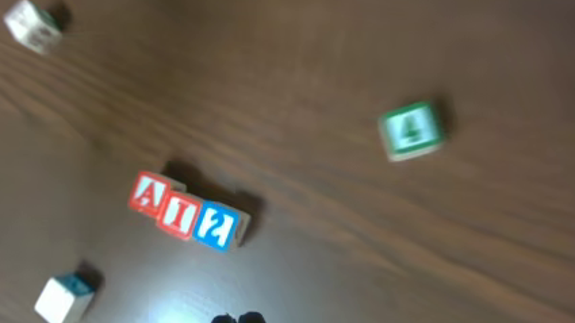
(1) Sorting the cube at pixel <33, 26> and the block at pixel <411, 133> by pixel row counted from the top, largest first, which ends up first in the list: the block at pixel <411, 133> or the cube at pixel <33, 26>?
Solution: The block
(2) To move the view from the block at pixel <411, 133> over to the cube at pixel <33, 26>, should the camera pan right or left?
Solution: Left
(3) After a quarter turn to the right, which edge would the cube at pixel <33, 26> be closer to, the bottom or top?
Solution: Top
